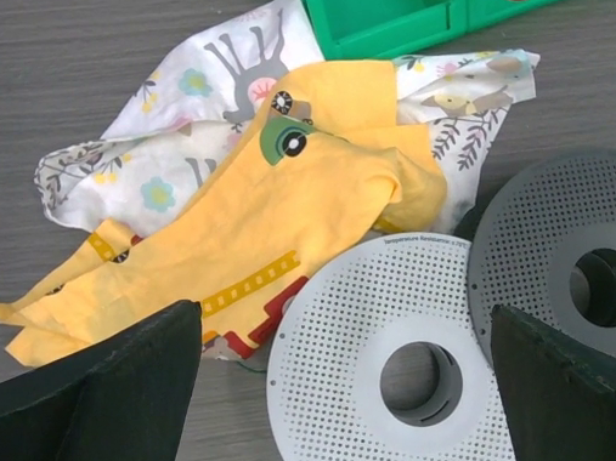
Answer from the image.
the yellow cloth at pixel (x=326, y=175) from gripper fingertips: 0.204 m
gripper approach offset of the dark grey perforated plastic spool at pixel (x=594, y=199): 0.181 m
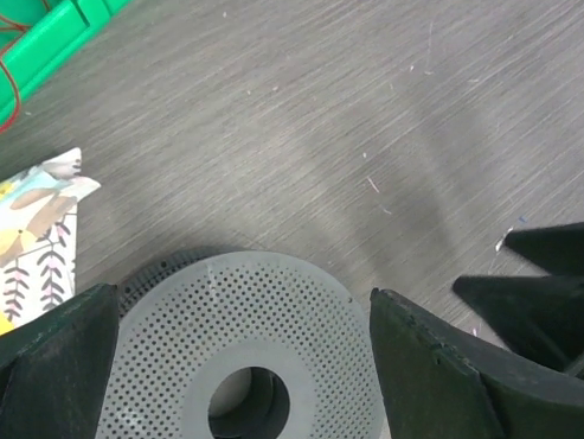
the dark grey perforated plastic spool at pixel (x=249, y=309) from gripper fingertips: 0.167 m
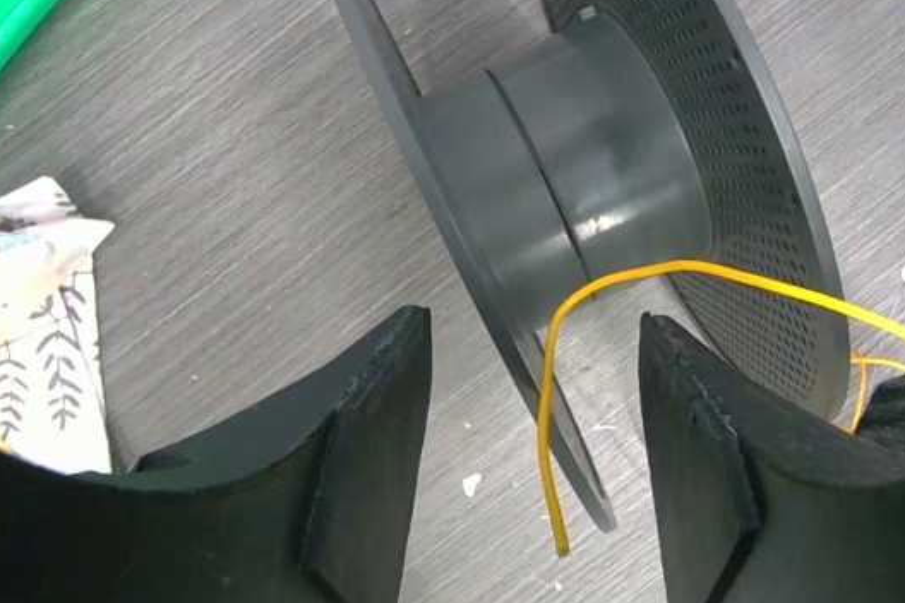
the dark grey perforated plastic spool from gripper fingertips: 0.062 m
